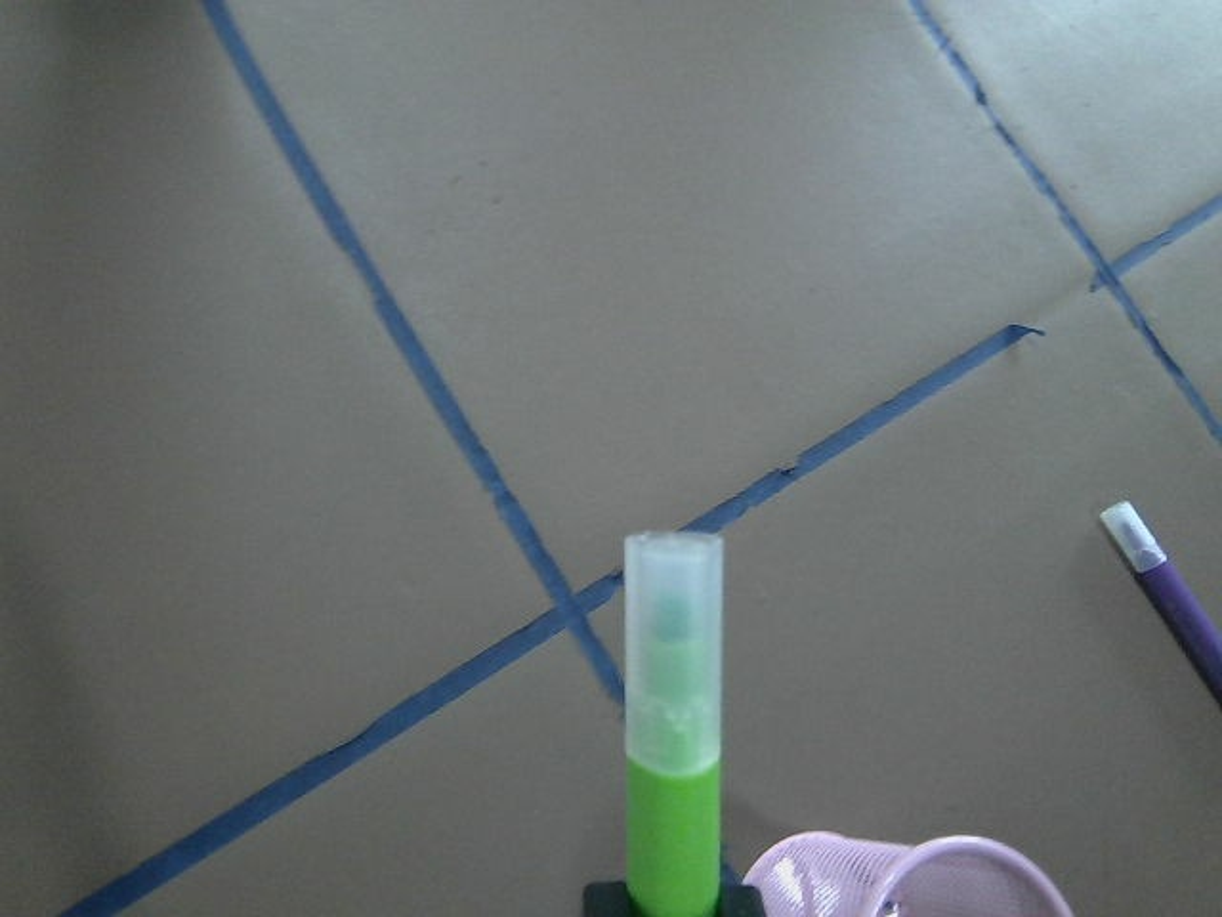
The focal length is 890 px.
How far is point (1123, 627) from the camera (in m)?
0.460
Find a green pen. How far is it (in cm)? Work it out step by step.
Position in the image: (673, 568)
Endpoints: (627, 725), (718, 725)
Apparent size = 718 - 627 = 91 px
Real size ≈ 1.5 cm
Depth = focal length * real size / apparent size = 890 * 1.5 / 91 = 14.7 cm
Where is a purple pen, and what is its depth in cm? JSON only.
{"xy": [1186, 619], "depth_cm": 46.0}
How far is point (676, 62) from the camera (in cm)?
49.4
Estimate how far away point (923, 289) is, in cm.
49.4
